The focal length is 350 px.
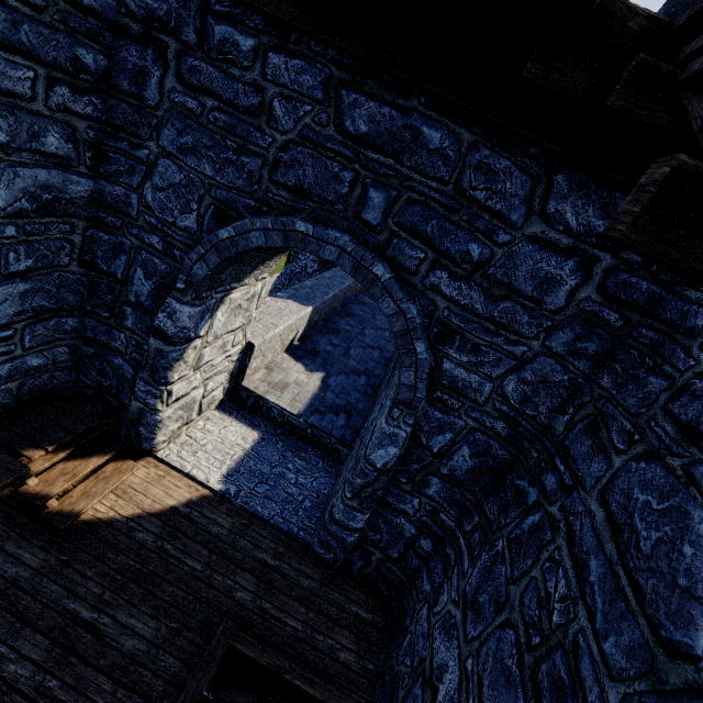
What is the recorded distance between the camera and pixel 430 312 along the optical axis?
149 inches

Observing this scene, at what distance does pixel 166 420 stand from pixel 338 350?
19.0 feet

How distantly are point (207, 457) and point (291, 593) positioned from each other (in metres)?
2.56

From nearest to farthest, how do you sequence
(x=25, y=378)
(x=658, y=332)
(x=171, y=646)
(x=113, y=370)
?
(x=658, y=332)
(x=171, y=646)
(x=25, y=378)
(x=113, y=370)

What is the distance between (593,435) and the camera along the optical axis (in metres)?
3.20

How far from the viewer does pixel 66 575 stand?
3.96 meters

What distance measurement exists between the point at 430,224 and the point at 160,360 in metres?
3.75

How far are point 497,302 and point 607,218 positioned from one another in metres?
1.14

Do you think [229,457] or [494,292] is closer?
[494,292]

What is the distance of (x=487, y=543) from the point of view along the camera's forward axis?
3.93 meters

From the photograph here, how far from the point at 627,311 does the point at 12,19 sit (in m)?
5.84

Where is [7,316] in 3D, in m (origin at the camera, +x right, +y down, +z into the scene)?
(-3.95, -0.40, 4.03)

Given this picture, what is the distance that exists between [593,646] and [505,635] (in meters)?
0.94

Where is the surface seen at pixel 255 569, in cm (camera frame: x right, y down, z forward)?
(-132, 300, 484)

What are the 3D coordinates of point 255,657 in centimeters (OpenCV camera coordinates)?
(-110, 349, 401)

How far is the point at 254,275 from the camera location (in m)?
5.61

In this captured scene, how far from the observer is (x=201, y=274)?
420 cm

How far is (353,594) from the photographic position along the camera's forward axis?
16.7 feet

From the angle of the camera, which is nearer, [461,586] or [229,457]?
[461,586]

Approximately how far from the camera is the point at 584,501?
9.53ft

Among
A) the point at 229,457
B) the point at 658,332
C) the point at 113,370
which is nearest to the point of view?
the point at 658,332

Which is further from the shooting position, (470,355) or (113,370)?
(113,370)

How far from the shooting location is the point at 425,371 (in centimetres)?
392
